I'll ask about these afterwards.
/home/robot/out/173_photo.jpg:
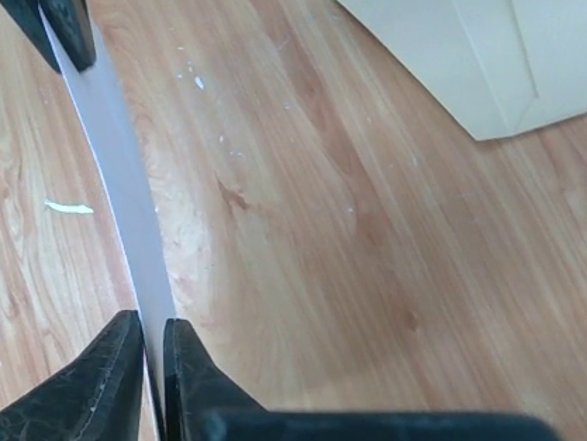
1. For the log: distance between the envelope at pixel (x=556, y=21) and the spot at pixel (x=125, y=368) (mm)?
305 millimeters
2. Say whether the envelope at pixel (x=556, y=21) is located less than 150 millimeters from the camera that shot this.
no
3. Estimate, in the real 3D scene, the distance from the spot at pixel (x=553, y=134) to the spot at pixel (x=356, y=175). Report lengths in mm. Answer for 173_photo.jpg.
95 millimeters
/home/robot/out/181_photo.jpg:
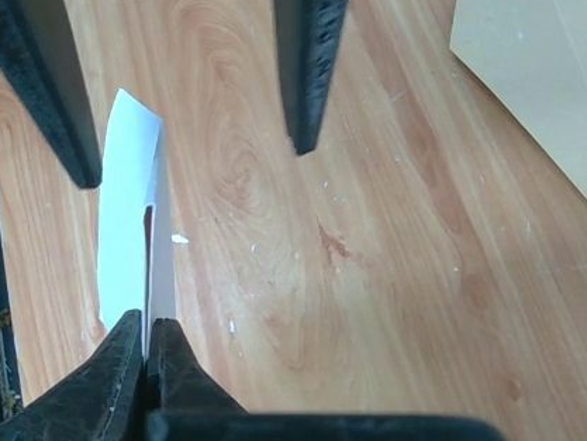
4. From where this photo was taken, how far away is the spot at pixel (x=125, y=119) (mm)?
184 millimeters
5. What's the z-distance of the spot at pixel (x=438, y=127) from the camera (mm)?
354 millimeters
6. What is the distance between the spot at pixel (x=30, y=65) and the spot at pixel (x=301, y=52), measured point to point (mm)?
49 millimeters
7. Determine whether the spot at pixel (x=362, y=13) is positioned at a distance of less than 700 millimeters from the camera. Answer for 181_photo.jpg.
yes
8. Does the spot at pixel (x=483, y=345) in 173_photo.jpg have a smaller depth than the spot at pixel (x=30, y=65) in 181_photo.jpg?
no
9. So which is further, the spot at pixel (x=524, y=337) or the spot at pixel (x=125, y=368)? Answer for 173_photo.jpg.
the spot at pixel (x=524, y=337)
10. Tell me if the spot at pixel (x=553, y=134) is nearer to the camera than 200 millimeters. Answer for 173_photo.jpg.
no
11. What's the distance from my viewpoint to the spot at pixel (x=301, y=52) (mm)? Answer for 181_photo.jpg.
114 millimeters
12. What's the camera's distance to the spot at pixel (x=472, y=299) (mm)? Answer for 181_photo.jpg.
322 millimeters
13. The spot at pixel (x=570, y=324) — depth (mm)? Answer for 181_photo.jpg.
312 millimeters
